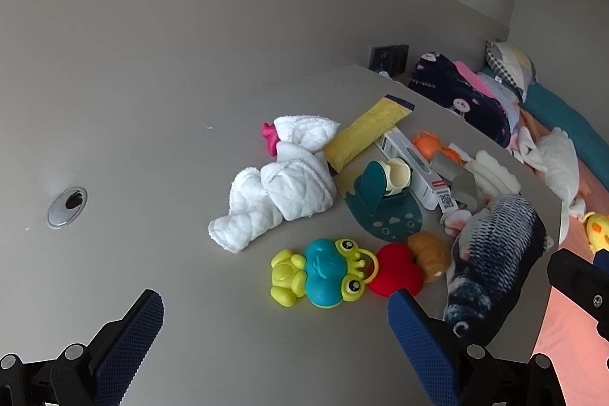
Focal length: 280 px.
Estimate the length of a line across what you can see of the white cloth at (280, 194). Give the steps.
True size ≈ 13.2 cm
Edge pixels: (246, 245), (331, 120)
Size in the image = √((331 - 246)² + (245 - 120)²) = 151 px
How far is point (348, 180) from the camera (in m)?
0.29
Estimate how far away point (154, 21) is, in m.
0.23
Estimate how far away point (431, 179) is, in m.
0.26
